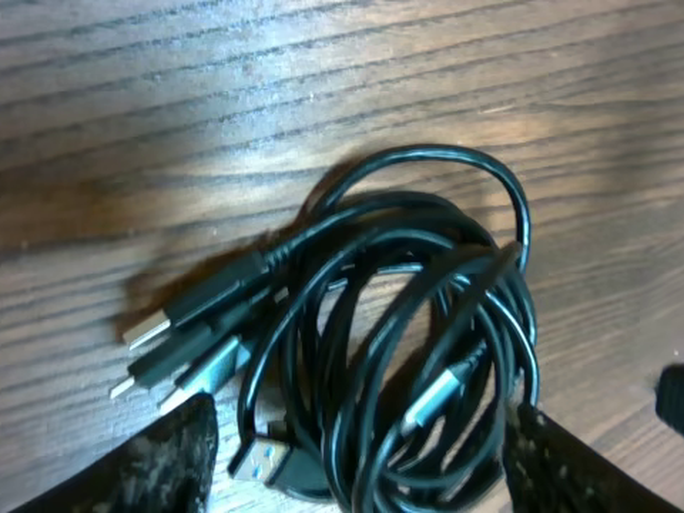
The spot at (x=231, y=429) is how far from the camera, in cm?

15.4 centimeters

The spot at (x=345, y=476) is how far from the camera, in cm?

12.2 centimeters

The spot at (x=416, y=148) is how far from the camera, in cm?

14.8 centimeters

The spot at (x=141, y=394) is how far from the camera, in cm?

14.0 centimeters

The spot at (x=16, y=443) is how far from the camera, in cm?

13.1 centimeters

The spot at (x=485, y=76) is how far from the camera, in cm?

15.5 centimeters

